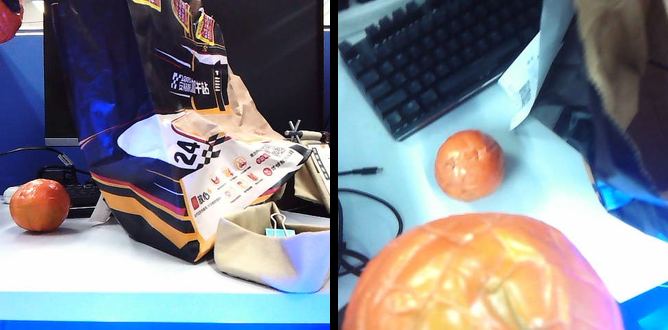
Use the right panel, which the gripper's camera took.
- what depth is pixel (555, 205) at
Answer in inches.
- 14.5 in.
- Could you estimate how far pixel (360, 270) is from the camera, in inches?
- 13.9 in.
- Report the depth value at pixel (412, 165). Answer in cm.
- 38.9 cm.
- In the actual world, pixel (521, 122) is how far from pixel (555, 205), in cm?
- 11.2 cm.
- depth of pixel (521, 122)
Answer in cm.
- 39.4 cm.
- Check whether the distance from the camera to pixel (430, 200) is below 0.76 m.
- Yep.
